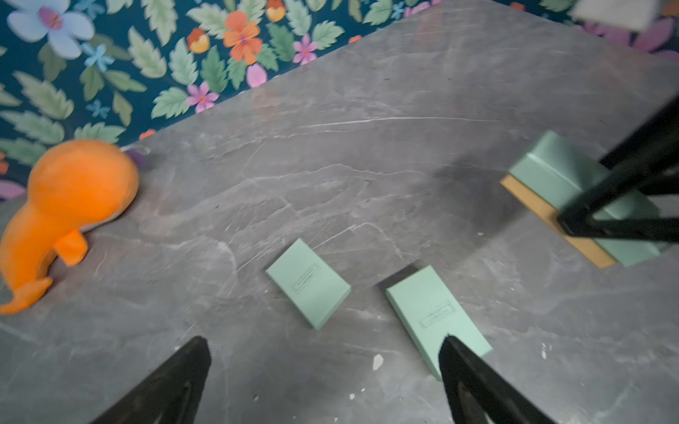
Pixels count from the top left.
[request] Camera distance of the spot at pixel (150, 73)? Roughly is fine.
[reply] 43 cm
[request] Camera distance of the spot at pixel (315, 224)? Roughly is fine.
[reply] 31 cm
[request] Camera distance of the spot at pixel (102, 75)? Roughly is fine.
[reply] 40 cm
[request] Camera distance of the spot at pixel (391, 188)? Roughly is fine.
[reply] 32 cm
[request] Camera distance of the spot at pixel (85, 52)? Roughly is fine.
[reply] 38 cm
